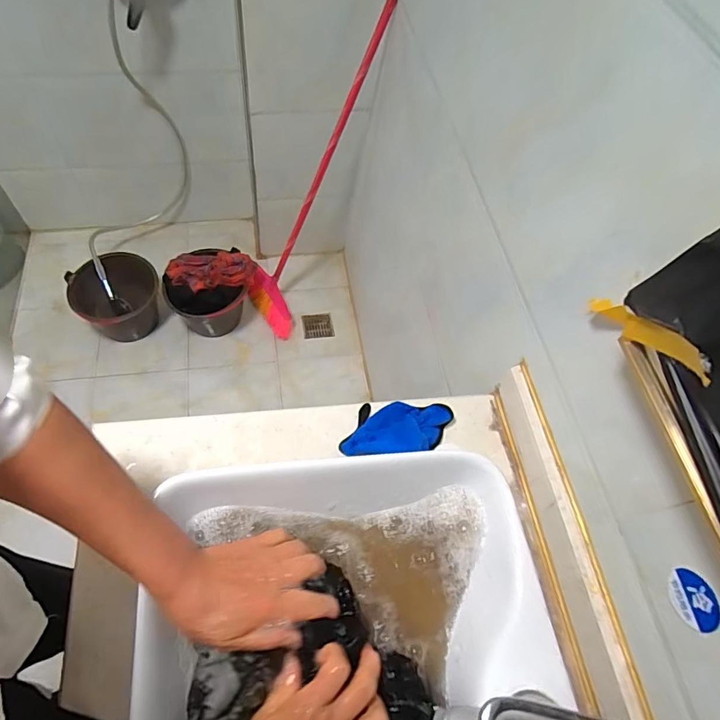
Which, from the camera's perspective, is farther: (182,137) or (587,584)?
(182,137)

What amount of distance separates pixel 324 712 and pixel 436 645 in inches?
5.63

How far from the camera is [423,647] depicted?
453mm

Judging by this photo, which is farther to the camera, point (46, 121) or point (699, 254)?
point (46, 121)

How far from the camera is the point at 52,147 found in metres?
1.42

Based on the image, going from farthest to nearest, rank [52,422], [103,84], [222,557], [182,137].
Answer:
[182,137]
[103,84]
[222,557]
[52,422]

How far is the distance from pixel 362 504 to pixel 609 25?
0.56 metres

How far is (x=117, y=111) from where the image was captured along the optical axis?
4.535 ft

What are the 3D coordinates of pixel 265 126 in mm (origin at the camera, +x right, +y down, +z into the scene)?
(-291, -689, 1332)

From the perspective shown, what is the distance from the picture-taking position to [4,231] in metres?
1.52

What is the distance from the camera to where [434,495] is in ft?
1.67

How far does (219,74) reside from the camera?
1.38m

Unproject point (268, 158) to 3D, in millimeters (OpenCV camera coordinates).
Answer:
(-304, -635, 1421)

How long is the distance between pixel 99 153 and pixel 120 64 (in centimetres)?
31.9

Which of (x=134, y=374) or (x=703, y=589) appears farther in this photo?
(x=134, y=374)

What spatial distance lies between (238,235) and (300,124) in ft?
1.86

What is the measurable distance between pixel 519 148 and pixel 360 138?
0.78 m

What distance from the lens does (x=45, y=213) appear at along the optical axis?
1.54 meters

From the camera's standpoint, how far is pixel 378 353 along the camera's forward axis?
4.980ft

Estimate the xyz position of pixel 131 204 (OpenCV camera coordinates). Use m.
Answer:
(-0.870, -0.581, 1.621)

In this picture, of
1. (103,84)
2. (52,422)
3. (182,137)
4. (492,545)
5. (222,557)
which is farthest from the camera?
(182,137)

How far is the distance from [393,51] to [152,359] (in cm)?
112.2

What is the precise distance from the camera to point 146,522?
35.1cm
